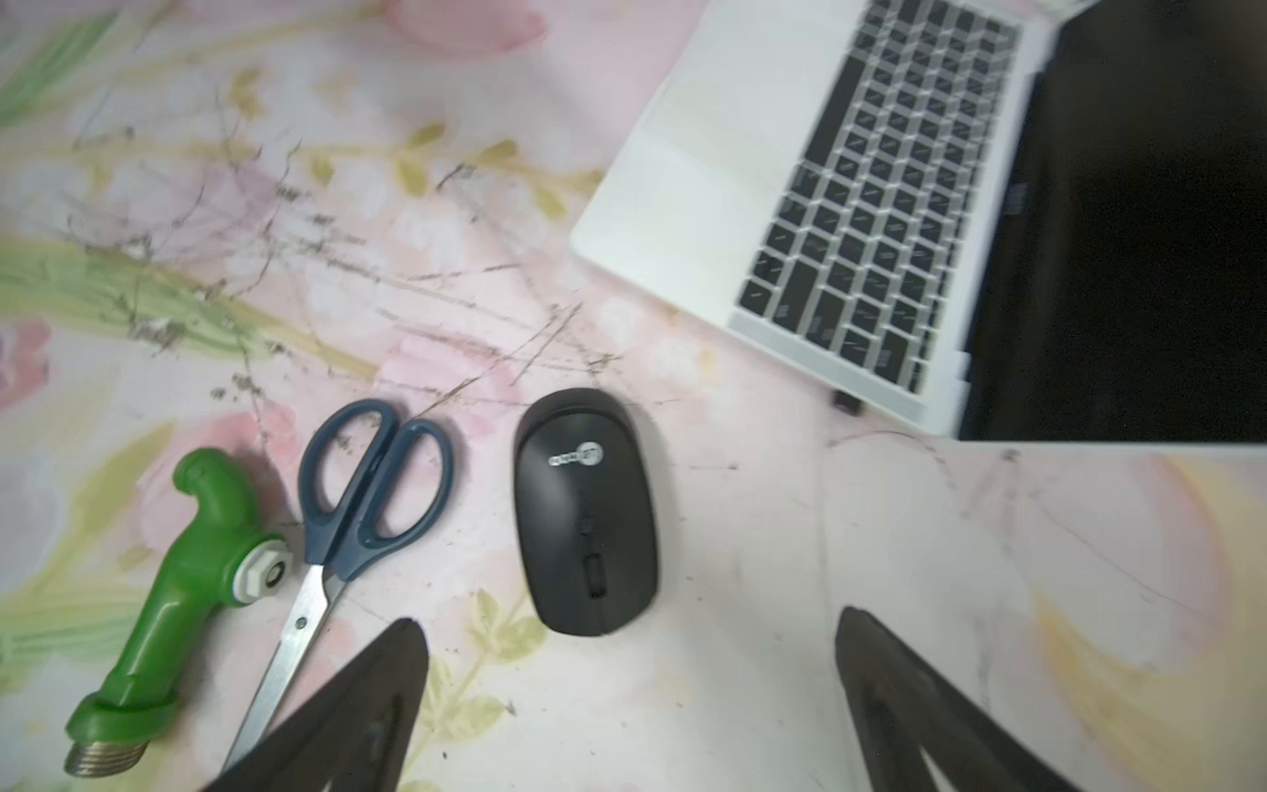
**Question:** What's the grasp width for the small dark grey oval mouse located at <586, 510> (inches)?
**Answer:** I'd put it at 2.3 inches.

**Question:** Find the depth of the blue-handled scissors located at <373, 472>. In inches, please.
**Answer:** Roughly 7.8 inches.

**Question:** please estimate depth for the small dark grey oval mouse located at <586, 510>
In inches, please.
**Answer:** Its depth is about 7.2 inches.

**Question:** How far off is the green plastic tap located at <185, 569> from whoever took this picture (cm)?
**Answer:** It's roughly 17.0 centimetres from the lens.

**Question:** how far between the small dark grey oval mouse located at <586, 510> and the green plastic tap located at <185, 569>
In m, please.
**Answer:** Close to 0.155 metres.

